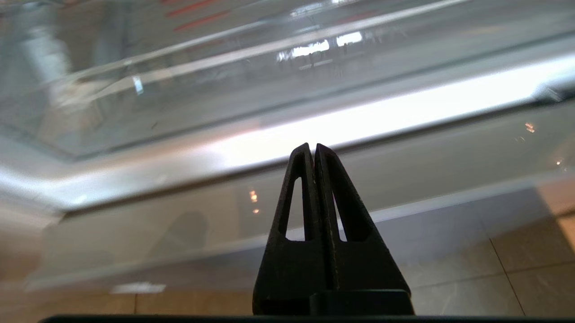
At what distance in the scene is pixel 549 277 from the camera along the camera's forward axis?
80.9 cm

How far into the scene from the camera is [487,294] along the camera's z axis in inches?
32.43

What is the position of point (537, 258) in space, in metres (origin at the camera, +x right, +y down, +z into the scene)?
(0.729, 0.280, 0.835)

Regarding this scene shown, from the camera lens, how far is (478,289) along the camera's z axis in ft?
2.733

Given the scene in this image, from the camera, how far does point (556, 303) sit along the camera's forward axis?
2.579 feet

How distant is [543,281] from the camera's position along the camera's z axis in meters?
0.811

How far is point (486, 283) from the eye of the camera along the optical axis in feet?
2.739

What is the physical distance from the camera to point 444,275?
86.4 centimetres

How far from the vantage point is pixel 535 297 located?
2.626 ft

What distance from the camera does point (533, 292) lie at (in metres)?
0.804
